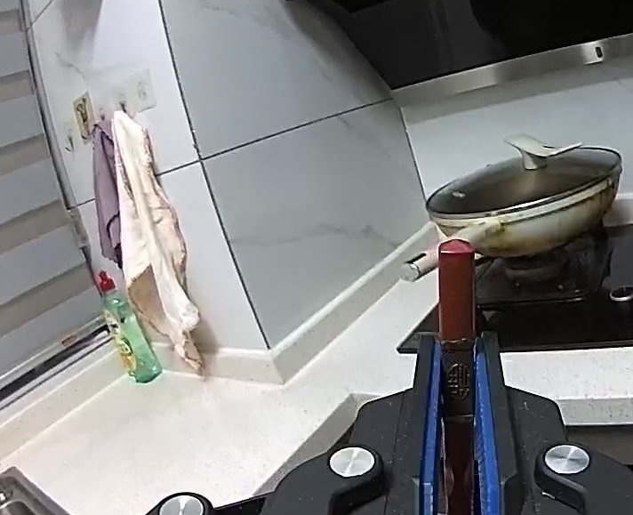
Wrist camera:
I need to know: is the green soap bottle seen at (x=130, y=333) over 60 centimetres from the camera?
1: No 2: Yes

2

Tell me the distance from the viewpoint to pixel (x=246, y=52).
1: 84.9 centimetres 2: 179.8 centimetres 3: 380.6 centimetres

1

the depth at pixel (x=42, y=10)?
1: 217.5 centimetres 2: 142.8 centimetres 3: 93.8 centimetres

3

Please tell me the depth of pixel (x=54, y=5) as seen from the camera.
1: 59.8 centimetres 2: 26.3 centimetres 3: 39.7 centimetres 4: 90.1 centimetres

4

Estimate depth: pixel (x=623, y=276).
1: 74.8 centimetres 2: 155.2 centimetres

1

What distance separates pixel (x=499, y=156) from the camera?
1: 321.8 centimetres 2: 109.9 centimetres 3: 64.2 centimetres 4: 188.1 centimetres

2

